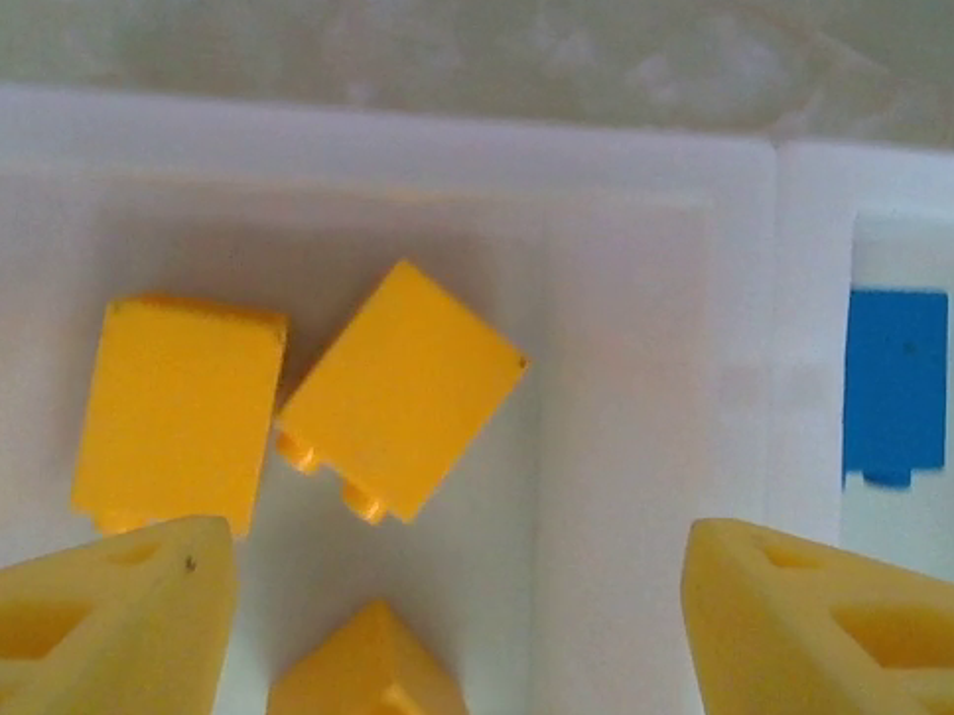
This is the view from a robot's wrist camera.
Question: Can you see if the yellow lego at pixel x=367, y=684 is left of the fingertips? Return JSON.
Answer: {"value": true}

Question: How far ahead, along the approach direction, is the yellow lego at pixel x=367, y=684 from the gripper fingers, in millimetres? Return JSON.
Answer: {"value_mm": 19}

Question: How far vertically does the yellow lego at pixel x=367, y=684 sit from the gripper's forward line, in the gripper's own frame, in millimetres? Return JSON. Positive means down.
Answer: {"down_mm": 67}

